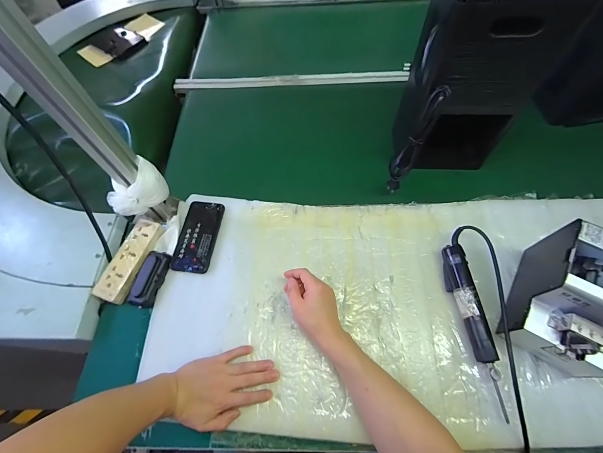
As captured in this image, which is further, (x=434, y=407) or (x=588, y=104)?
(x=588, y=104)

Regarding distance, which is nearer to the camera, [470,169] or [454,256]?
[454,256]

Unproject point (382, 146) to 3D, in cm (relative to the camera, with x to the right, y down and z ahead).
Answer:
(19.1, -19.0, 70.5)

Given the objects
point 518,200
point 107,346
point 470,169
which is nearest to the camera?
point 107,346

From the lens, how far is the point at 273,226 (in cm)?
62.5

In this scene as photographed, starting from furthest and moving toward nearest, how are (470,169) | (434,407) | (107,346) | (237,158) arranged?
1. (237,158)
2. (470,169)
3. (107,346)
4. (434,407)

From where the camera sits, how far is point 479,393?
1.549 feet

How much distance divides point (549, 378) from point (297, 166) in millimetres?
665

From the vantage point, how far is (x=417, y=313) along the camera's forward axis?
20.94 inches

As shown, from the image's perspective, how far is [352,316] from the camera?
1.763 feet

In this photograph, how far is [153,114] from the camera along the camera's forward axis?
81.6 cm

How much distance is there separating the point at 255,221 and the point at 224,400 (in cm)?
32.8

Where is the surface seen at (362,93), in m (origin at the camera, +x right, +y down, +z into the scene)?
(0.141, -0.311, 0.693)

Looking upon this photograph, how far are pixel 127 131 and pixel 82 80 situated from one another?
40.0 cm

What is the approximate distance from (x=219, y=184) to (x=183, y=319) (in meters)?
0.39

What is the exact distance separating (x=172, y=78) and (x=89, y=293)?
2.190ft

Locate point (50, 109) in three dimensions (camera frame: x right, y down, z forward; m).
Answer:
(-0.321, -0.149, 0.380)

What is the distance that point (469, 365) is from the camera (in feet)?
1.63

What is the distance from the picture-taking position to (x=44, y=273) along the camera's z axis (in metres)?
0.59

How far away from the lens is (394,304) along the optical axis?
540 millimetres

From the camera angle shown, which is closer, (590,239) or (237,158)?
(590,239)

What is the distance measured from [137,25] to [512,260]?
1312 millimetres

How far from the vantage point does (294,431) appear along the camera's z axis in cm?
46.1
